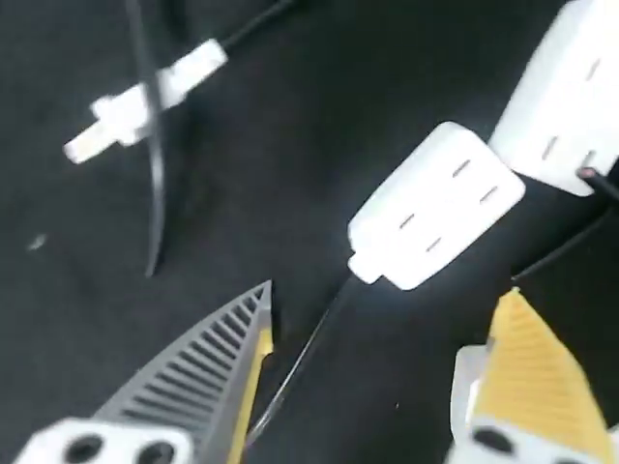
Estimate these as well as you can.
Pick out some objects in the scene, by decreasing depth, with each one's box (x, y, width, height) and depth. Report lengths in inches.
1. white power outlet: [348, 123, 177, 167]; 5.2 in
2. white cable connector: [65, 40, 162, 123]; 4.8 in
3. black cable: [125, 0, 40, 277]; 4.7 in
4. white power outlet: [488, 0, 131, 196]; 4.7 in

